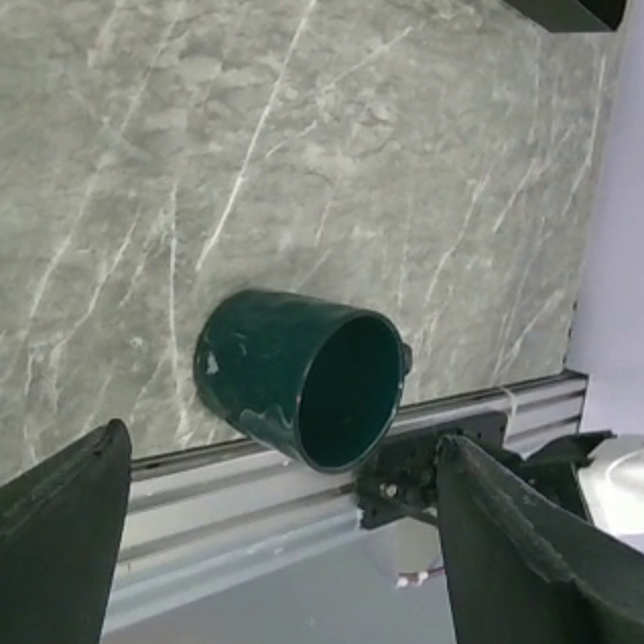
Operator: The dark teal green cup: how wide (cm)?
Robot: 8.0
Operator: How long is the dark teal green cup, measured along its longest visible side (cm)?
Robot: 11.6
